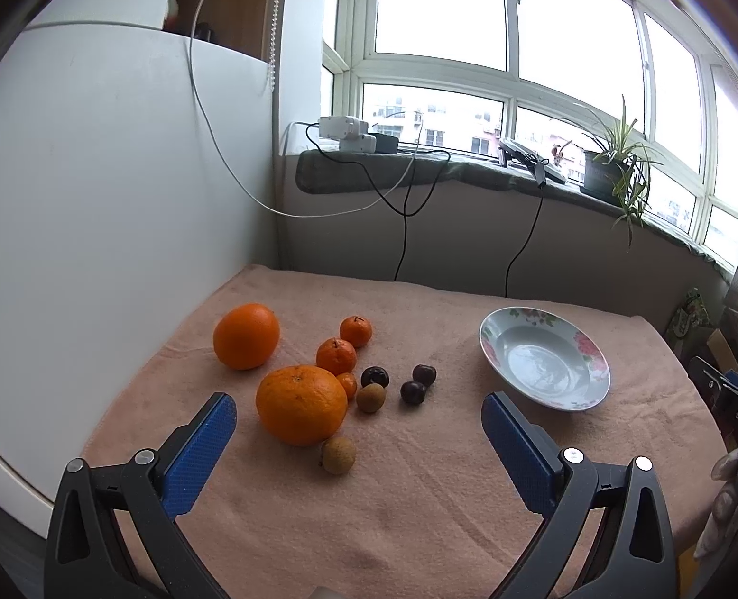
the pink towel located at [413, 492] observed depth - 18.2 centimeters
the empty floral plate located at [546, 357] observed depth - 31.7 centimeters
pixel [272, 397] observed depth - 20.0 centimeters
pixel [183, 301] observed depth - 32.9 centimeters
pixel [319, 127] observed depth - 57.0 centimeters
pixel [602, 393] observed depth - 22.9 centimeters
